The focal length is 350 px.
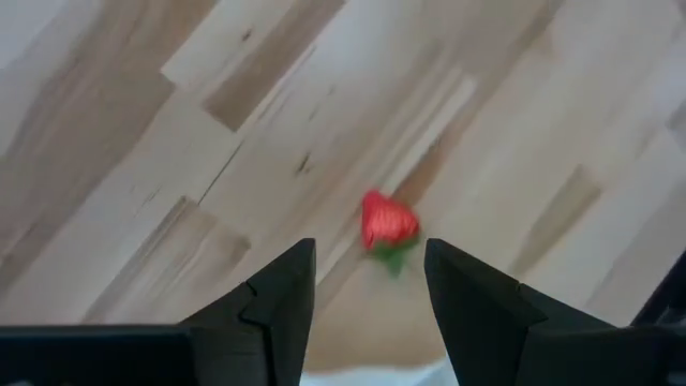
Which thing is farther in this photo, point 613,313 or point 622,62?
point 613,313

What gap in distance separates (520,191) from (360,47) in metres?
0.138

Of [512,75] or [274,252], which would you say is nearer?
[274,252]

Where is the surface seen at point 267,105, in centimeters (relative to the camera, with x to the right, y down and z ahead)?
(-4.0, -4.7, 17.9)

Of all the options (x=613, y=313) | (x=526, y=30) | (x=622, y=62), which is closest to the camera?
(x=526, y=30)

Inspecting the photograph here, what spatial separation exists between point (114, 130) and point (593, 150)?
29.2 cm

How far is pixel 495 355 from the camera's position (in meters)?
0.069

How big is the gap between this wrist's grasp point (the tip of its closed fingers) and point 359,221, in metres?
0.092

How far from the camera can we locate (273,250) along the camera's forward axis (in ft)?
0.625

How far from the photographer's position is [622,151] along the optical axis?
24.7cm

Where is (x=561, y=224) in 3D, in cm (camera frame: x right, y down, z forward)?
(15.1, 2.0, 24.2)

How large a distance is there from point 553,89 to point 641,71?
7.7 cm

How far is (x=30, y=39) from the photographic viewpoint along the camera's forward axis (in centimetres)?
14.9

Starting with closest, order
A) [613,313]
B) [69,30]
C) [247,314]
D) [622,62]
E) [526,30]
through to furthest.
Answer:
[247,314] < [69,30] < [526,30] < [622,62] < [613,313]

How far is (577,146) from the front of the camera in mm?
236

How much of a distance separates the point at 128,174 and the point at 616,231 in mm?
323

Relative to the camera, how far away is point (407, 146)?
202mm

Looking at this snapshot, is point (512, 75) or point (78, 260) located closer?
point (78, 260)

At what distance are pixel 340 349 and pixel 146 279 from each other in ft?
0.378

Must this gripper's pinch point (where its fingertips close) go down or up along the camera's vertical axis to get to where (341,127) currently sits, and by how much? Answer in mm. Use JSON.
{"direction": "up", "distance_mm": 57}

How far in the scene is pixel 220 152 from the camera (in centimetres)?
17.6

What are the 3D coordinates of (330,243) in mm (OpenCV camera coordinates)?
(-9, 27, 199)

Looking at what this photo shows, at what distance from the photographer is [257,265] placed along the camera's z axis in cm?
18.9

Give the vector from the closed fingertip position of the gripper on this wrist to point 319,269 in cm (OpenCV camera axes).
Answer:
(-2.5, 2.3, 9.0)

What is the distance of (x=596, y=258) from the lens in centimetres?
25.5

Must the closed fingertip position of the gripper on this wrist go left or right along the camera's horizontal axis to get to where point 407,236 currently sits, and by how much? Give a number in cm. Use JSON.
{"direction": "right", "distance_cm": 2.5}

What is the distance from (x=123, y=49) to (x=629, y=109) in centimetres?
31.5
